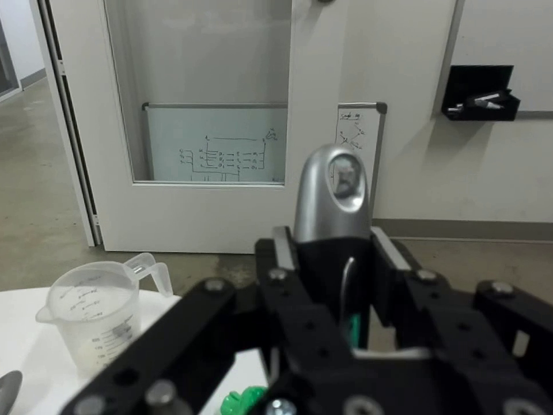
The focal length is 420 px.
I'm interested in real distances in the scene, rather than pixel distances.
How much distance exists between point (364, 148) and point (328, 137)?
0.23 meters

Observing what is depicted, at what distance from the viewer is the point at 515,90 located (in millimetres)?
1646

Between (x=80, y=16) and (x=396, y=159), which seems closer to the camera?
(x=80, y=16)

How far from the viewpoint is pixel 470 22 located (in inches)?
59.99

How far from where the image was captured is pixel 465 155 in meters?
1.80

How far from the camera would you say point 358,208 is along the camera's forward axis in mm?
154

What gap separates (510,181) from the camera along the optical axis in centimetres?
186.1

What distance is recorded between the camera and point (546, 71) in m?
1.61

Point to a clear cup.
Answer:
(100, 311)

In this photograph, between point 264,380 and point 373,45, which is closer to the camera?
point 264,380

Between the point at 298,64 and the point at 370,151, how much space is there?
0.49 m

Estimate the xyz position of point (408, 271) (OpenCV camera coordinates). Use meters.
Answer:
(0.041, 0.020, 0.136)

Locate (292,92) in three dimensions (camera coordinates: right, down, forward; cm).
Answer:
(5.3, -40.2, 148.7)

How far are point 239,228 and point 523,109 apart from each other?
1.19 meters

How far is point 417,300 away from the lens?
12.0cm

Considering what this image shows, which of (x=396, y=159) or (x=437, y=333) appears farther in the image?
(x=396, y=159)

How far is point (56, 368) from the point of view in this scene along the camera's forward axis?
428 mm

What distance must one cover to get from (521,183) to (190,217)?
140.3 centimetres
